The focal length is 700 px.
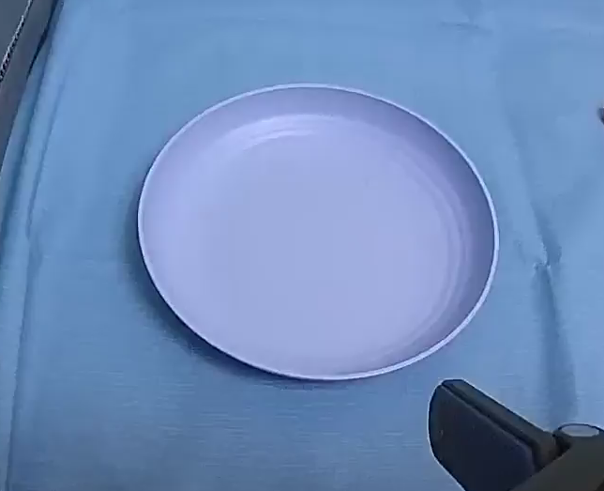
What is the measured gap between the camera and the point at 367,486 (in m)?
0.322

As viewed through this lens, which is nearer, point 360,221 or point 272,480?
point 272,480

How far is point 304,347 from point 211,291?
0.058 metres

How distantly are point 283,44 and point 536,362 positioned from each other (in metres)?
0.285

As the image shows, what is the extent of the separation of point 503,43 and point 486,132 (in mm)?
100

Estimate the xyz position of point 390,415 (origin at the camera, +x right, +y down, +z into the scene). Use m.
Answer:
(0.045, 0.085, 0.341)

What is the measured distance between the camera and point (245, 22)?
0.507m

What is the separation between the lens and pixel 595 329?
374 millimetres

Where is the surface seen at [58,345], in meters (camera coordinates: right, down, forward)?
(-0.125, 0.052, 0.343)

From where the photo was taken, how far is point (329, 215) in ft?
1.323

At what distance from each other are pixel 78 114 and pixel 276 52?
0.150 metres

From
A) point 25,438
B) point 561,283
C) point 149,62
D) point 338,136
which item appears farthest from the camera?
point 149,62

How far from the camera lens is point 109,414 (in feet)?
1.078

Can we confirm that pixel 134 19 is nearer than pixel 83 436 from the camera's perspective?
No

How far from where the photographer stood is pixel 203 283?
369mm

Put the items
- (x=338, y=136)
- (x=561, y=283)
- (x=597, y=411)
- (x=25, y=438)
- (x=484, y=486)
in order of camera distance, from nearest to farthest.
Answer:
(x=484, y=486), (x=25, y=438), (x=597, y=411), (x=561, y=283), (x=338, y=136)

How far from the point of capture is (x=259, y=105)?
1.399 feet

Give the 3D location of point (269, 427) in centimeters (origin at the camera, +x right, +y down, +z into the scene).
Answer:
(-1.5, 8.9, 33.4)

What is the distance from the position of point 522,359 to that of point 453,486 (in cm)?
8.1

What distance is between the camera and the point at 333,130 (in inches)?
17.04

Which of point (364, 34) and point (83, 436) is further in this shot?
point (364, 34)

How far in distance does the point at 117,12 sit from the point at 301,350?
304mm

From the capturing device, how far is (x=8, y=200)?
0.384 m
